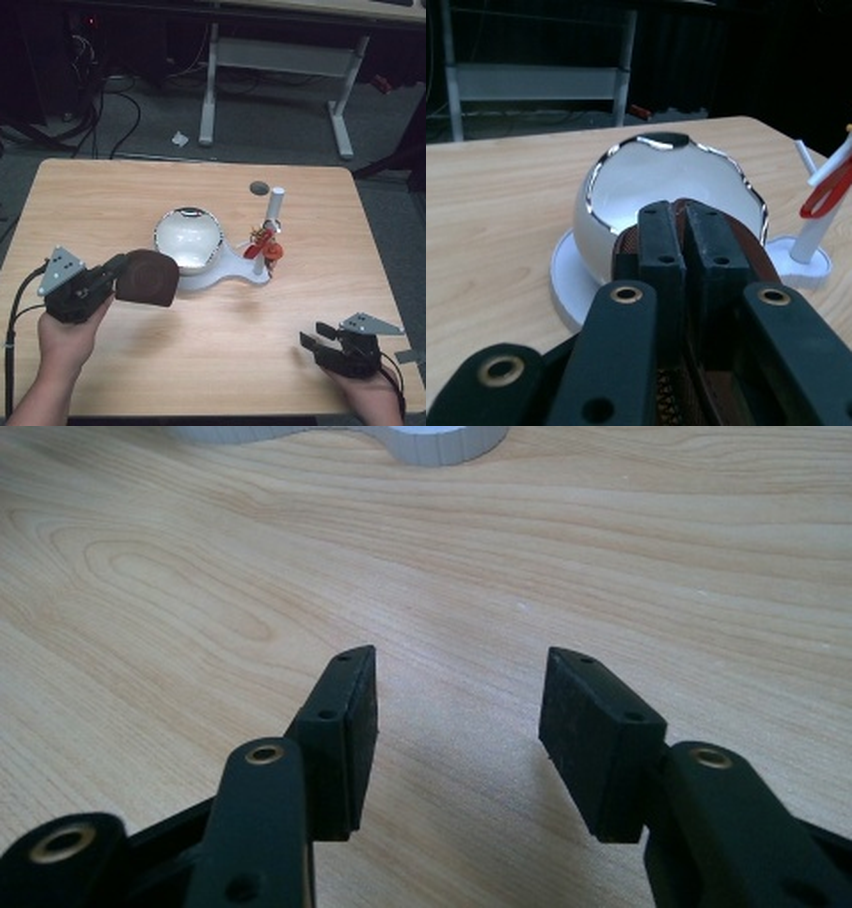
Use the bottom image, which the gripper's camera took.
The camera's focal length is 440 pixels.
nearer the camera? the point at (x=491, y=683) or the point at (x=342, y=862)
Return JSON. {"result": "point at (x=342, y=862)"}
Let me check the distance from the point at (x=338, y=672) to the point at (x=386, y=820). In millimetres, please. No need to be exact. Return JSON. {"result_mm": 44}
Depth of the point at (x=386, y=820) from the viewer? In millimetres, please. No need to be exact. Return JSON. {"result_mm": 111}
Is the separation between the point at (x=753, y=784) and the camera under 100 millimetres? Return JSON. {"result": true}
